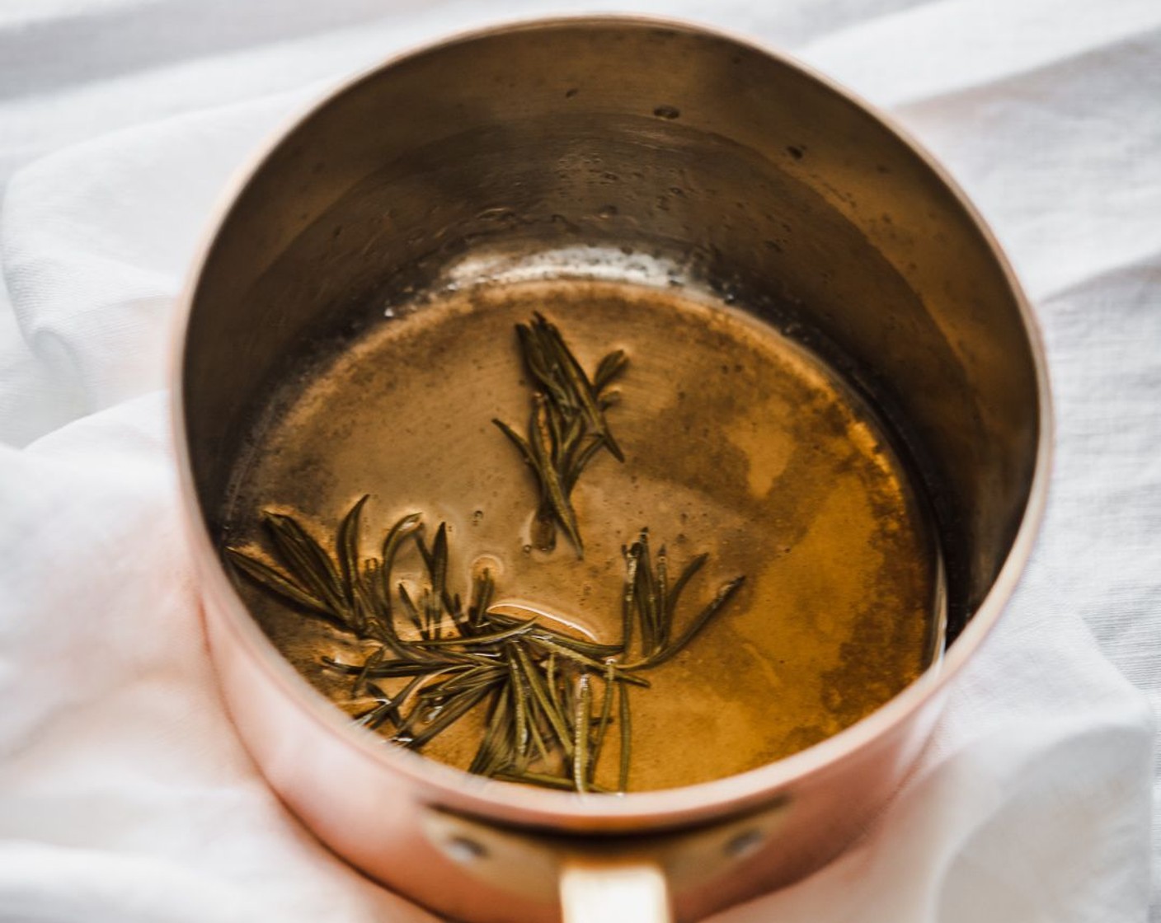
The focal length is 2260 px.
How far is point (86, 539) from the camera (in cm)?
39.7
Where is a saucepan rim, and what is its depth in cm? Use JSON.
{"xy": [568, 801], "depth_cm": 33.3}
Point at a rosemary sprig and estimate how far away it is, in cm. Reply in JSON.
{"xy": [480, 648], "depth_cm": 40.9}
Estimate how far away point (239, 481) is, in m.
0.435
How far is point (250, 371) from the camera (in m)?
0.435
